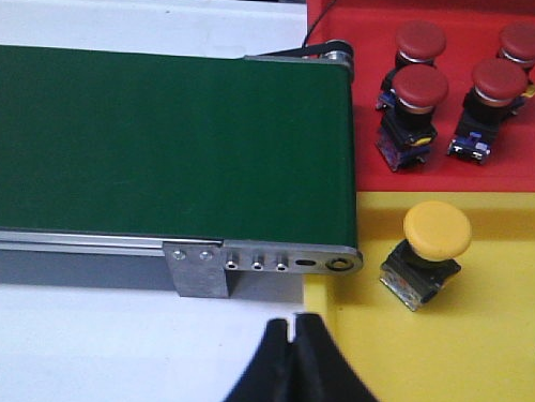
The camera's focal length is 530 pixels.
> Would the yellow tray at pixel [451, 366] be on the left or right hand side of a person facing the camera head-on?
Left.
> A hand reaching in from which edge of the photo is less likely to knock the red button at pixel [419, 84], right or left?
Left.
